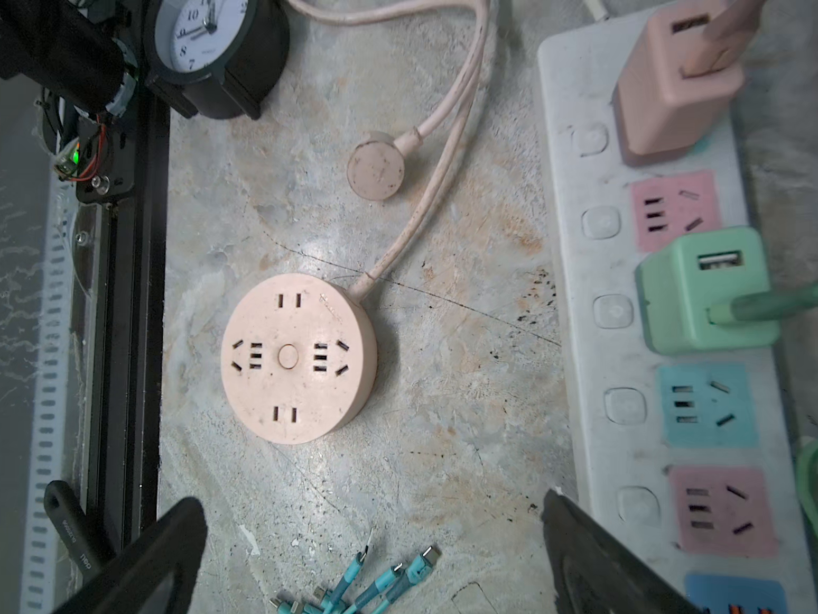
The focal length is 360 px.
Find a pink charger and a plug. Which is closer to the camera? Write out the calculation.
Pink charger: at (672, 88), depth ≈ 13.3 cm
Plug: at (375, 171), depth ≈ 22.0 cm
Depths: 13.3 < 22.0
Closer: pink charger
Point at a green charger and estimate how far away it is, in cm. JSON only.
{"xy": [700, 291], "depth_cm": 12.8}
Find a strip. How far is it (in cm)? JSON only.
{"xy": [578, 275], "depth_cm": 17.9}
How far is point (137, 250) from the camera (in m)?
0.31
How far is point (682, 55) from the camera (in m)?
0.13
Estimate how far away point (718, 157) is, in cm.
16.6
